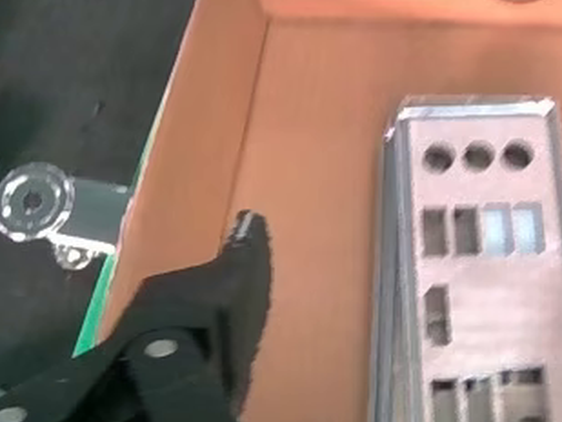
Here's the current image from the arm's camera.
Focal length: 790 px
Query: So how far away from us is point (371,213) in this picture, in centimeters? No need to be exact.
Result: Approximately 24cm.
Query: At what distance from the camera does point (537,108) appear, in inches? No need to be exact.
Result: About 9in.
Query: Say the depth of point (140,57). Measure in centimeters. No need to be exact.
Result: The camera is 39cm from point (140,57).
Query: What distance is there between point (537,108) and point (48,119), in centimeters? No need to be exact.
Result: It comes to 24cm.
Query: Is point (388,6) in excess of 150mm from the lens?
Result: Yes
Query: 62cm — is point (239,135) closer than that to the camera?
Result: Yes
